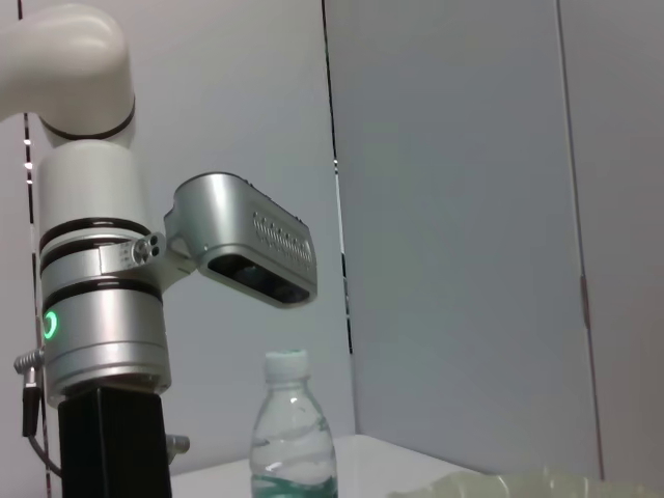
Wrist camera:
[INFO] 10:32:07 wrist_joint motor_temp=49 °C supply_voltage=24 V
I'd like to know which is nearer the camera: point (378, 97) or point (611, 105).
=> Point (611, 105).
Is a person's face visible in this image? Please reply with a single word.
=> No
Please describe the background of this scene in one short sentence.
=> The background consists of plain, light grey panels with narrow gaps between them.
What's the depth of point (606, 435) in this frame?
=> 22.4 in, roughly.
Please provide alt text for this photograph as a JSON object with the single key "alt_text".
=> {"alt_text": "A white and silver robot arm with an attached camera-like device beside a clear plastic bottle with a white cap, in front of light grey panels."}
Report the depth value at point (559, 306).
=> Looks like 23.8 in.
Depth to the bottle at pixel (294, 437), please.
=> Approximately 16.8 in.
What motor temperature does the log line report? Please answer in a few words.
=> 49 °C
